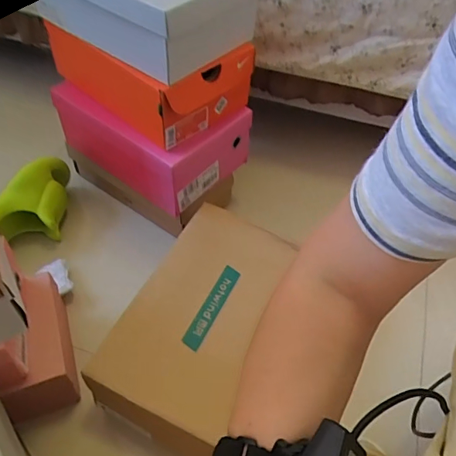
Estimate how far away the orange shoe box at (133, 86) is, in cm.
70.6
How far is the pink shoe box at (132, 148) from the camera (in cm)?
78.1
